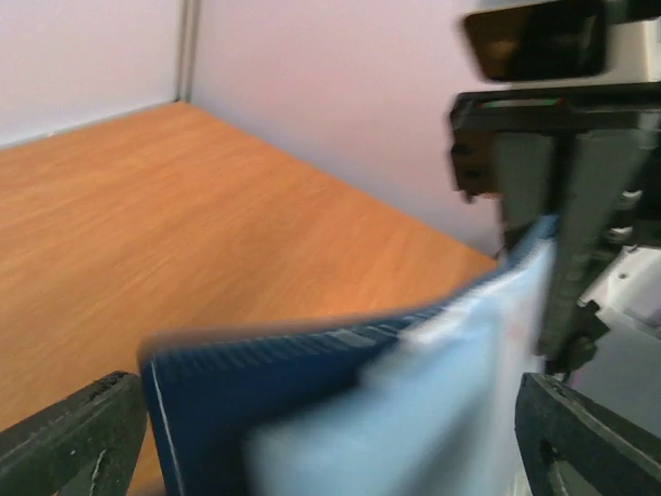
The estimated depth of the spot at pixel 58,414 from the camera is 2.8 inches.
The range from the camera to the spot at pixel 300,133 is 32.2 inches.
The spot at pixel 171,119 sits 31.2 inches from the camera.
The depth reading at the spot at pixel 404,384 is 3.2 inches.
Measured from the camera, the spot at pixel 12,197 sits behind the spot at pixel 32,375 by 6.1 inches.
